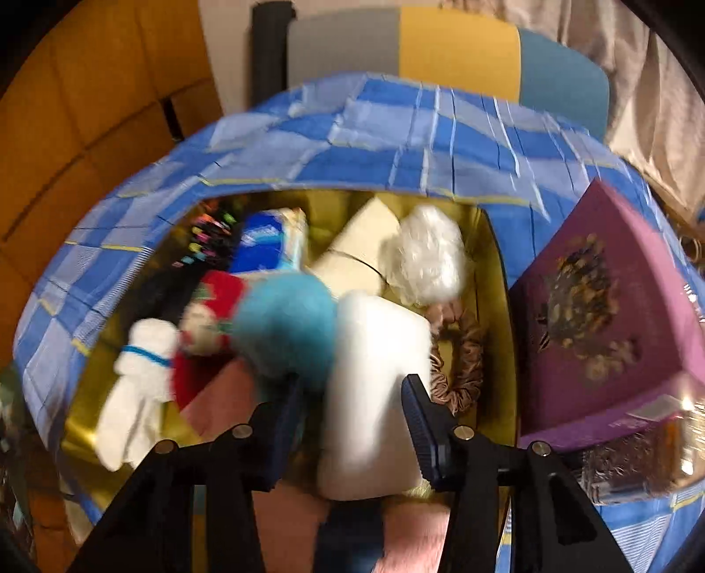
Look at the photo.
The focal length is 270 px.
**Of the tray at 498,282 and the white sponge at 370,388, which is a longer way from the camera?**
the tray

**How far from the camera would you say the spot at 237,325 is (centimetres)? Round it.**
approximately 12 centimetres

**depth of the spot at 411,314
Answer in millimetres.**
approximately 152 millimetres

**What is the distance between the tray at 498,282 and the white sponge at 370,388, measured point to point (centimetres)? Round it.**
approximately 10 centimetres

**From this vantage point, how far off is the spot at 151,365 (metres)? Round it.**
approximately 0.14 metres

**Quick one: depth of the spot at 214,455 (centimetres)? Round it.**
approximately 6 centimetres

